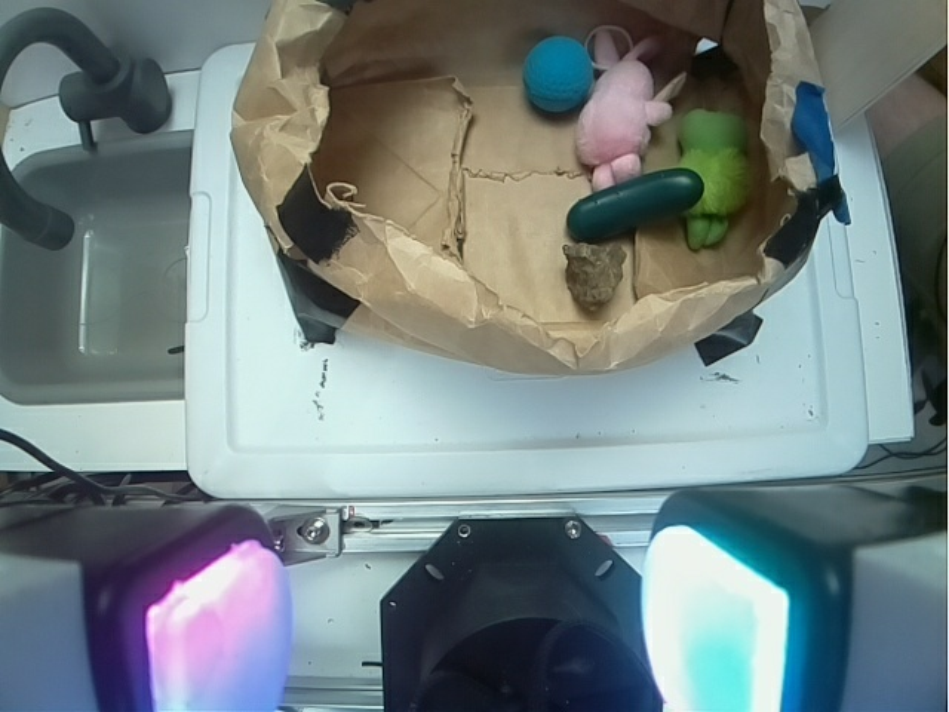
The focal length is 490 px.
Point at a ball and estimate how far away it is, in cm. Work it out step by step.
Location: (559, 71)
Opposite edges: (558, 36), (558, 114)
Apparent size = 114 - 36 = 78 px
Physical size ≈ 4.2 cm
Depth = focal length · physical size / apparent size = 490 · 4.2 / 78 = 26.4 cm
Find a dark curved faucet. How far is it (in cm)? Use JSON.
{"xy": [74, 80], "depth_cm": 28.3}
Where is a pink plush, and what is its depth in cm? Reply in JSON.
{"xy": [620, 111], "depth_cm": 25.9}
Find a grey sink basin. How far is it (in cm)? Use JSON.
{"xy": [91, 282], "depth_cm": 37.8}
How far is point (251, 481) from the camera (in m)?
0.286
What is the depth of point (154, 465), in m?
0.302
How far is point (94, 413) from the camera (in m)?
0.310
